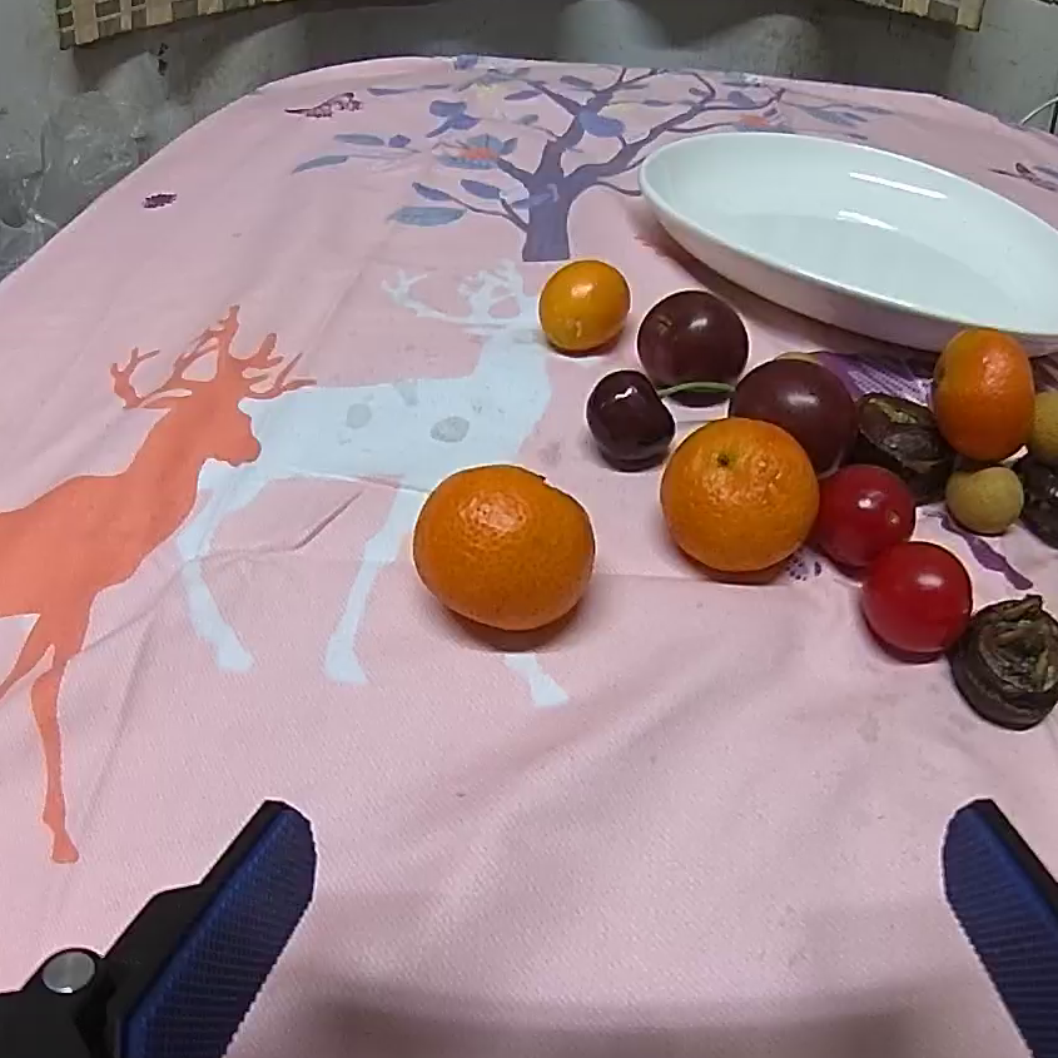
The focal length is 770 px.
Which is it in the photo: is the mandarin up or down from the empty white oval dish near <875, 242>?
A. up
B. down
B.

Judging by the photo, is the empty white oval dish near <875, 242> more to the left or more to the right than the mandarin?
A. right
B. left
A.

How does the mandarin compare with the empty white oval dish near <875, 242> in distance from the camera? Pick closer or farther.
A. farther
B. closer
B.

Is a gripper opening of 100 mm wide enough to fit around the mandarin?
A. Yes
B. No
A.

